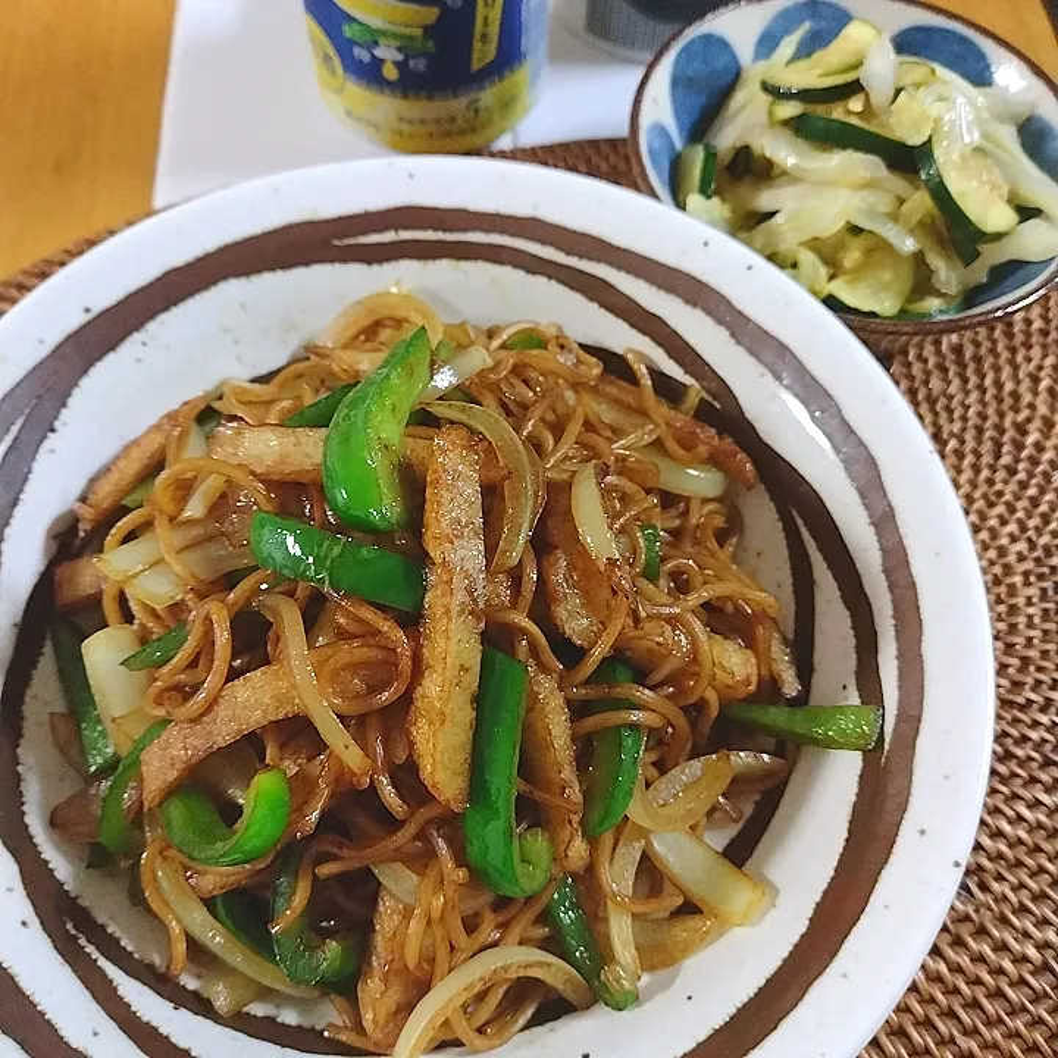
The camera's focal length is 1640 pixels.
straight-line distance the cucumber slice at <854, 140> to pixel <384, 196> (cm): 17.6
straight-line distance the sliced onion at <309, 684> to the green pepper strip at <498, 785> (cm): 4.9
straight-line distance pixel <119, 864> to pixel <122, 794> (cm): 2.5
viewer distance to the cucumber slice at <854, 140> (cm): 53.5
distance camera to the green pepper strip at <498, 785> (cm): 37.2
depth to the sliced onion at <309, 684> (cm): 37.7
